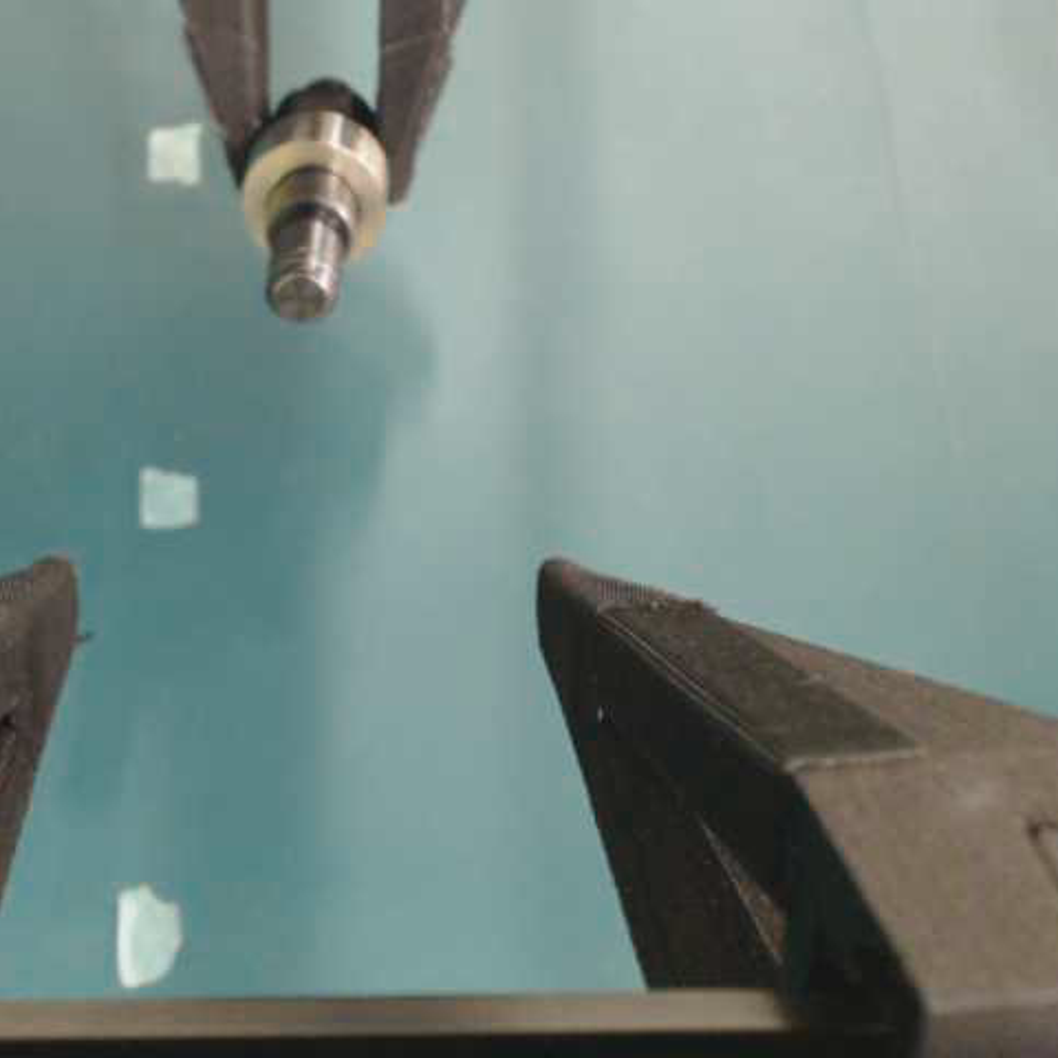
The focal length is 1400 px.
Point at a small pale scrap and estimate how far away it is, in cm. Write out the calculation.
Pixel: (148, 920)
Opposite edges: (149, 887), (149, 984)
Size in the image = 984 - 887 = 97 px
Real size ≈ 1.6 cm
Distance from the camera = focal length * real size / size in the image = 1400 * 1.6 / 97 = 23.1 cm
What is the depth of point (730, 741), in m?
0.093
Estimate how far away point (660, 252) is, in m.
0.311
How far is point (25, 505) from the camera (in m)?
0.270
